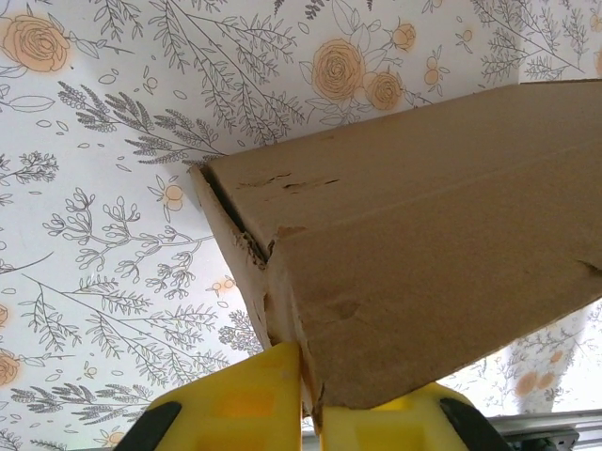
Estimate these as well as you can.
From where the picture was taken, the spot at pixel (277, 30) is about 9.1 in away.
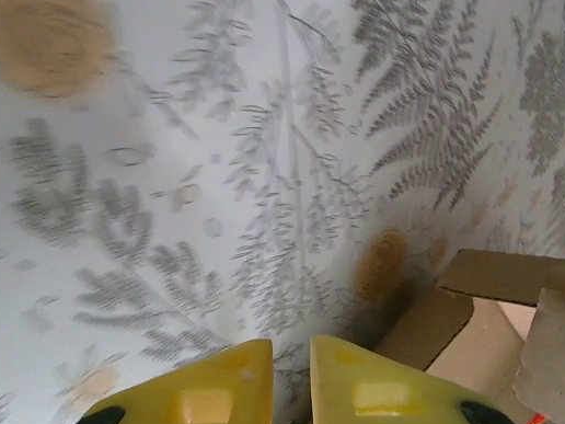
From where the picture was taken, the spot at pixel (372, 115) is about 6.9 in away.
